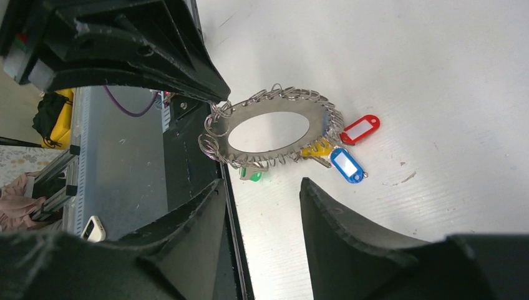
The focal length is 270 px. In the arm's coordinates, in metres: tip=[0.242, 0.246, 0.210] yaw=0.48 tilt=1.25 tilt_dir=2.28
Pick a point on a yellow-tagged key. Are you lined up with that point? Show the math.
Yellow-tagged key: pixel (322, 151)
Where the gripper would land if lowered straight down: (361, 210)
Error right in the image ≈ -0.038 m
Error up in the image ≈ 0.074 m
Image right, in the arm's axes = (cos(yaw), sin(yaw)) = (cos(0.48), sin(0.48)) = (0.887, 0.462)
Image up, in the arm's axes = (-sin(yaw), cos(yaw)) = (-0.462, 0.887)
Move = error right × image right + error up × image up = -0.038 × (0.887, 0.462) + 0.074 × (-0.462, 0.887) = (-0.068, 0.048) m
New position = tip + move = (0.242, 0.246) + (-0.068, 0.048) = (0.174, 0.294) m
Distance to move = √((-0.068)² + 0.048²) = 0.083 m
Lined up (within 0.02 m)? 0.083 ≥ 0.02, so no
